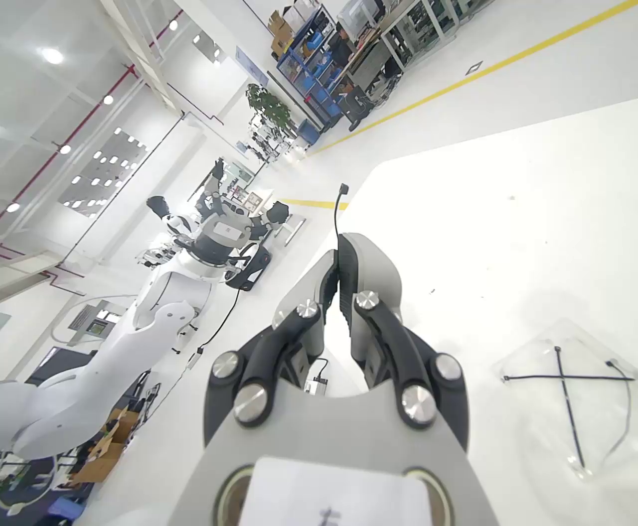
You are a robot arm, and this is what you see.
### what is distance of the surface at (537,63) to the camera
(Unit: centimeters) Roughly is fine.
153 centimeters

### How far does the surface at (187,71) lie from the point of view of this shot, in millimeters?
5489 millimeters

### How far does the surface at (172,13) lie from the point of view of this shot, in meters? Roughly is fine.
4.96 meters

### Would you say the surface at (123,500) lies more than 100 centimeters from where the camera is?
Yep

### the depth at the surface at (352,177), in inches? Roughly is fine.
108 inches

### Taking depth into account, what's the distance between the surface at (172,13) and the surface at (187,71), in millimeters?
1056 millimeters

